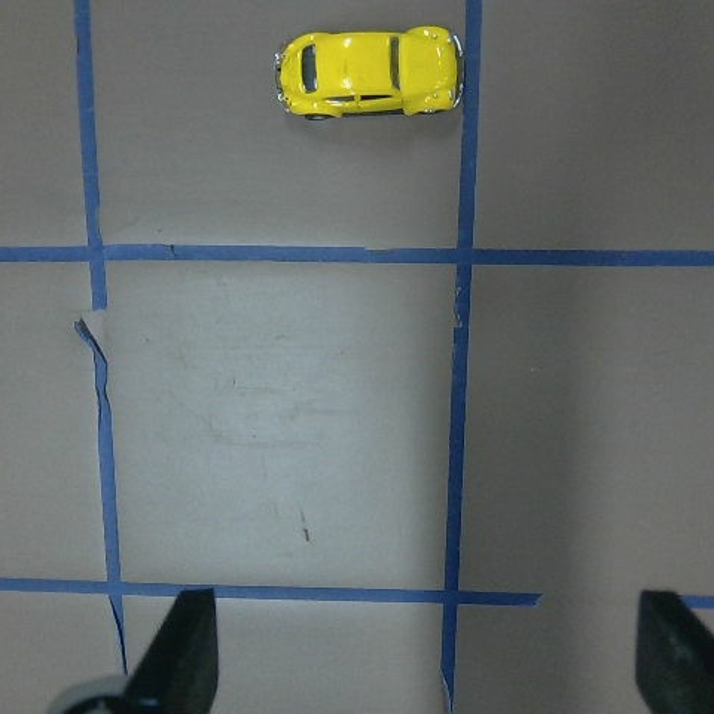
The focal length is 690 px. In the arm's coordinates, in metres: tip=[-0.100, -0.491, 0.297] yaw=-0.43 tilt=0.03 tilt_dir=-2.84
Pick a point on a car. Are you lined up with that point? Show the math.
Car: at (332, 75)
Going straight down, the gripper lands at: (401, 383)
Offset right in the image ≈ -0.037 m
Offset up in the image ≈ 0.190 m
Image right, in the arm's axes = (cos(yaw), sin(yaw)) = (cos(-0.43), sin(-0.43)) = (0.909, -0.417)
Image up, in the arm's axes = (-sin(yaw), cos(yaw)) = (0.417, 0.909)
Move = offset right × image right + offset up × image up = -0.037 × (0.909, -0.417) + 0.190 × (0.417, 0.909) = (0.046, 0.188) m
Goal = tip + move = (-0.100, -0.491) + (0.046, 0.188) = (-0.054, -0.303) m
Distance to move = √(0.046² + 0.188²) = 0.194 m
Lined up (within 0.02 m)? 0.194 ≥ 0.02, so no
